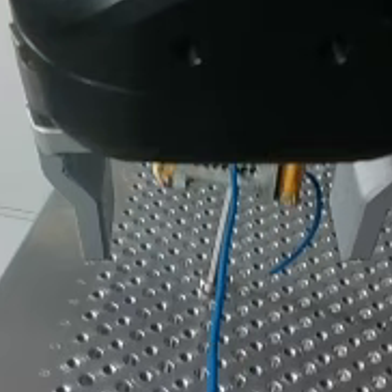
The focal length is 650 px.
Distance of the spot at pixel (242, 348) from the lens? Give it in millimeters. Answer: Approx. 384 millimeters
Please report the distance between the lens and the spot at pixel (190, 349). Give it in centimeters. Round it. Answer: Approx. 37 centimeters
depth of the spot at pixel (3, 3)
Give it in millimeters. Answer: Approx. 1340 millimeters
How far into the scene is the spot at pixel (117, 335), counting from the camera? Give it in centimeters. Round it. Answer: Approx. 38 centimeters
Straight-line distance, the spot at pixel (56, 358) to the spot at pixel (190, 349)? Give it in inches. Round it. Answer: Approx. 3 inches
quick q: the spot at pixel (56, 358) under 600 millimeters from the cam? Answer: Yep
